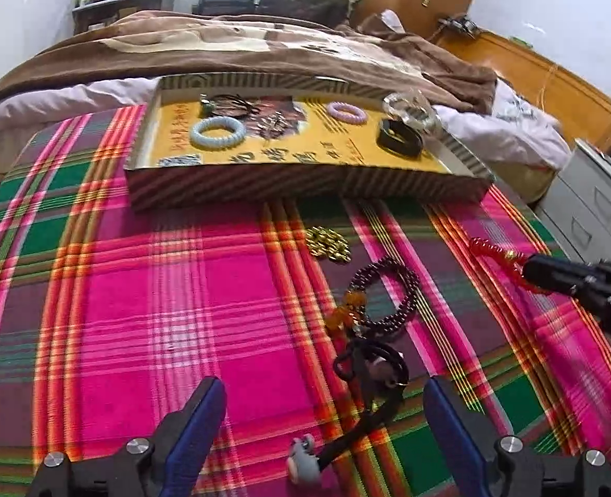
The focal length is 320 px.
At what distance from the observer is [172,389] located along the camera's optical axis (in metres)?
0.126

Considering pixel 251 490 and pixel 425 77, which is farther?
pixel 425 77

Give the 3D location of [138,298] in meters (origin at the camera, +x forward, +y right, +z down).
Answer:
(0.157, -0.092, 0.024)

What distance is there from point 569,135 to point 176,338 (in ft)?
5.376

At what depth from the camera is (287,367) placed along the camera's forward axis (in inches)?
5.74

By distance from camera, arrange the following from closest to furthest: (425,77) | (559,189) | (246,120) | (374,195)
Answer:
(374,195) < (246,120) < (559,189) < (425,77)

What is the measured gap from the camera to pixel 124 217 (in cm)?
19.7

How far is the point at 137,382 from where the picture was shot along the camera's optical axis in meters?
0.124

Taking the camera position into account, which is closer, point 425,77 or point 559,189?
point 559,189

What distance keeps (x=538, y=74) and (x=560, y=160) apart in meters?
0.714

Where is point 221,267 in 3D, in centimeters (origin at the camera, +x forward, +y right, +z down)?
(18.2, -4.9, 1.0)

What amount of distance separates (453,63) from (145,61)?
1341 millimetres

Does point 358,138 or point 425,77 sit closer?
point 358,138

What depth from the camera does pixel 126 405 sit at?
0.115m

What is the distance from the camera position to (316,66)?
0.786 metres

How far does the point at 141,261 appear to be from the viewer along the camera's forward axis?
174 millimetres

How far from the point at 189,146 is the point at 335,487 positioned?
0.276 meters

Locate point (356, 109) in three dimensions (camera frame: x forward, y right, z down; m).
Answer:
(0.387, 0.063, -0.183)

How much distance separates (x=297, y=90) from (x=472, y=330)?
1.169ft

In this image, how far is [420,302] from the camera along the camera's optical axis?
0.191 m

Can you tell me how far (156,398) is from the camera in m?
0.121

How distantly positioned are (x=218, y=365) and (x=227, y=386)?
0.037 ft

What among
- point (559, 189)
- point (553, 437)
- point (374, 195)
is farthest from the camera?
point (559, 189)
